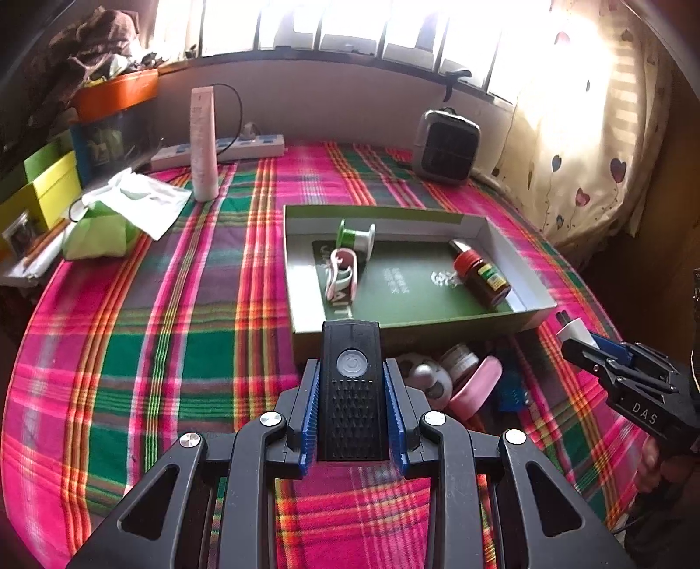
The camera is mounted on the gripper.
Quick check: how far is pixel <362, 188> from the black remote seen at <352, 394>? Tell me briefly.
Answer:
Just about 32.8 cm.
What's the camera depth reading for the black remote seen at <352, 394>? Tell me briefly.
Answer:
Its depth is about 10.3 cm.
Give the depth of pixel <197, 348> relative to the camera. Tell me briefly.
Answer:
The depth is 16.4 cm.
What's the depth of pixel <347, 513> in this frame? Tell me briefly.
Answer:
The depth is 11.1 cm.
